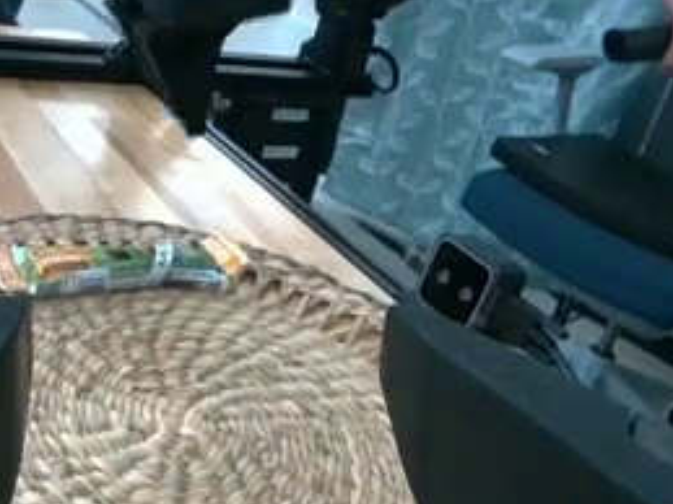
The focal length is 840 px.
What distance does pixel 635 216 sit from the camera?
1881 mm

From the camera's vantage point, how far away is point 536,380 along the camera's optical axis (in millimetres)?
89

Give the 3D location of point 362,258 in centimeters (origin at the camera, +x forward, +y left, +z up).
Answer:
(58.6, -1.4, -0.4)

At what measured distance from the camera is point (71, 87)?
0.774 m

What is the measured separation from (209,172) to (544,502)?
60.9cm

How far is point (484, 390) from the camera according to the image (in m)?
0.087

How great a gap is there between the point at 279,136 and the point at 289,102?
0.043 metres

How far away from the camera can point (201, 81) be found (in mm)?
442

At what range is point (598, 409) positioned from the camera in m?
0.083

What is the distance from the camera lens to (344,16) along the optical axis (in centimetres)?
101.9

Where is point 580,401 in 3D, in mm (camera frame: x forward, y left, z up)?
(85, -22, -14)

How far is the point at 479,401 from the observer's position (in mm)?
88

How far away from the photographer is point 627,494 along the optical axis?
0.227 ft

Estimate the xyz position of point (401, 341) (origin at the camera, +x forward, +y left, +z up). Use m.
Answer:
(0.106, -0.007, -0.011)
